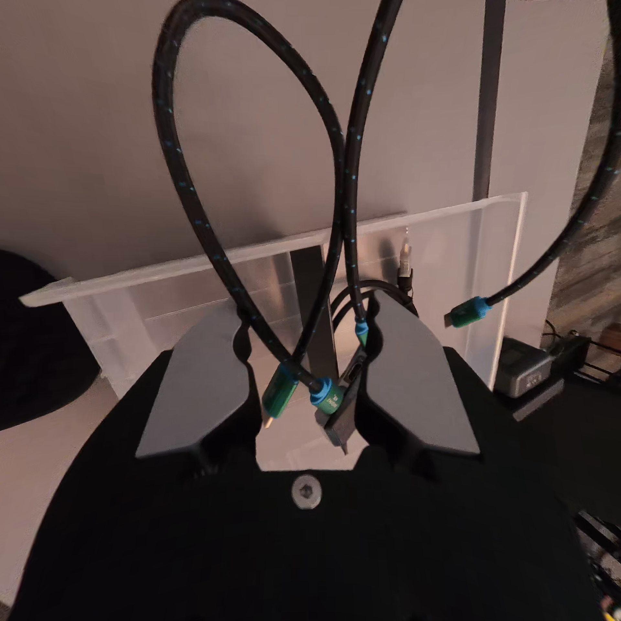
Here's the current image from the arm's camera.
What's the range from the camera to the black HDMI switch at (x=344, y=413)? 16.9cm
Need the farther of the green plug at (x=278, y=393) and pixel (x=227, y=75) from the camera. pixel (x=227, y=75)
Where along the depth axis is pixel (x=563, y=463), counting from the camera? 64.8cm
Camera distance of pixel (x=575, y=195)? 144.1cm
